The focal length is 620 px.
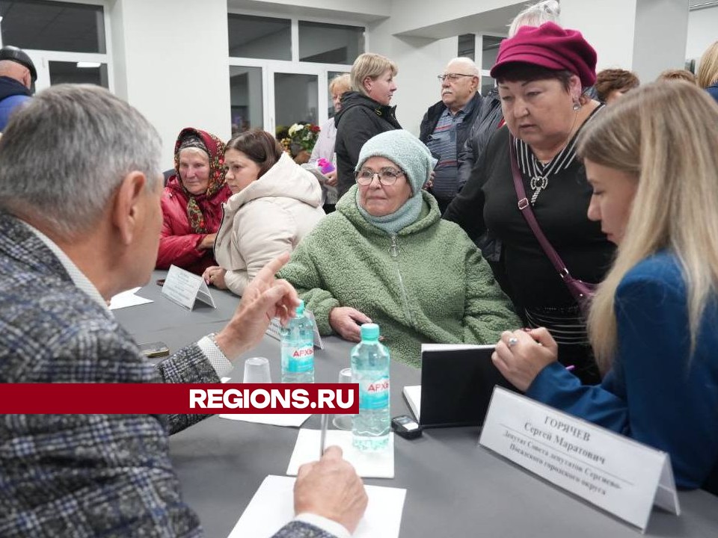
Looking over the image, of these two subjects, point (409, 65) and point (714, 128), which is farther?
point (409, 65)

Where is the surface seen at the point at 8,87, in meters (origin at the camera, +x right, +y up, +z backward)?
(-1.51, 0.79, -2.67)

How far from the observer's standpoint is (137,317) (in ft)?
7.15

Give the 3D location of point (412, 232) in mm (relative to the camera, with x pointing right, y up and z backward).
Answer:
(177, 120, -2051)

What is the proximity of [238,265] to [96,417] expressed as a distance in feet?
6.24

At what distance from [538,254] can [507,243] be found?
0.46ft

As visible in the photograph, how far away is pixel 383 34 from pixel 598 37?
3.49 metres

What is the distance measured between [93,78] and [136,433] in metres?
7.16

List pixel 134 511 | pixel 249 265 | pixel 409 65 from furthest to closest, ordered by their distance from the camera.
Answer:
1. pixel 409 65
2. pixel 249 265
3. pixel 134 511

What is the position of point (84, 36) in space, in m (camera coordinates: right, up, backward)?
(-2.96, 2.51, -6.66)

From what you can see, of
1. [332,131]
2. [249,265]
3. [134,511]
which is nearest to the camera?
[134,511]

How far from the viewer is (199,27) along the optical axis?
6.75 m

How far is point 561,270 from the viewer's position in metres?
1.70

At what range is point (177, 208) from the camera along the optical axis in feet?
10.0

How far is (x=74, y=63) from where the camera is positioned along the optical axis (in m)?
6.62

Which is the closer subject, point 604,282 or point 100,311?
point 100,311

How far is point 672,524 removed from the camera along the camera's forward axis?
0.94m

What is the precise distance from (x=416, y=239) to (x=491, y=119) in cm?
139

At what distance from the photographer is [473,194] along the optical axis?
214 cm

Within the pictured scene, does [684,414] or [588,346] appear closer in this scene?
[684,414]

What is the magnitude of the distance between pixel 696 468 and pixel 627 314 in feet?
0.92

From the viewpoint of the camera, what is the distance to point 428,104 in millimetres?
8594

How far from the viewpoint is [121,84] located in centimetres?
661
